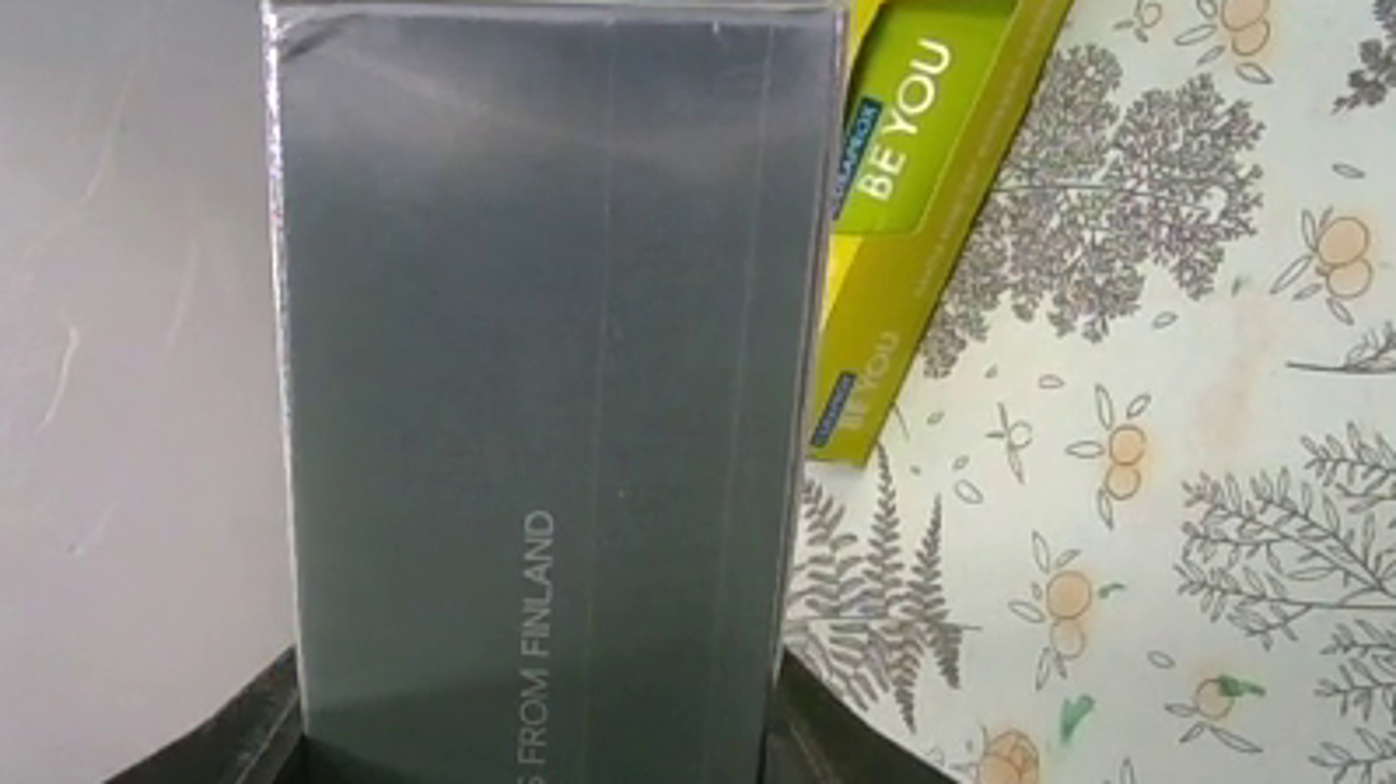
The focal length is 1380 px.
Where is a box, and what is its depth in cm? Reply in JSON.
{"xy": [554, 169], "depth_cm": 8.9}
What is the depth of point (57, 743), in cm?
75.2
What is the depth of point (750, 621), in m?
0.103
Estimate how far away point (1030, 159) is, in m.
0.339
